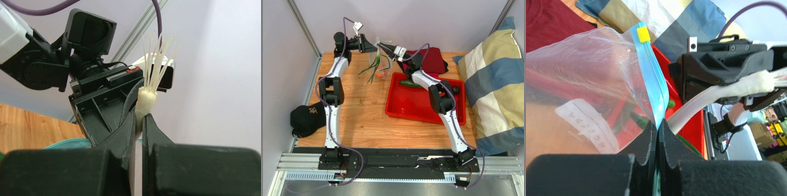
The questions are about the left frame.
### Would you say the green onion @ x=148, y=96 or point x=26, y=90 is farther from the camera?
Point x=26, y=90 sits farther back.

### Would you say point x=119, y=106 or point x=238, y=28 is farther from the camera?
Point x=238, y=28 sits farther back.

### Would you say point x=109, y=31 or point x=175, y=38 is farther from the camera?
Point x=175, y=38 sits farther back.

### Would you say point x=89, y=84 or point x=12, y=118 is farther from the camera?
Point x=12, y=118 sits farther back.

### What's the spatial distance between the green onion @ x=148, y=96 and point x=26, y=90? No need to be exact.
Roughly 58 cm.

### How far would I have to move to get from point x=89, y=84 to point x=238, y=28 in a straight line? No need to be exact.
Roughly 37 cm in a straight line.

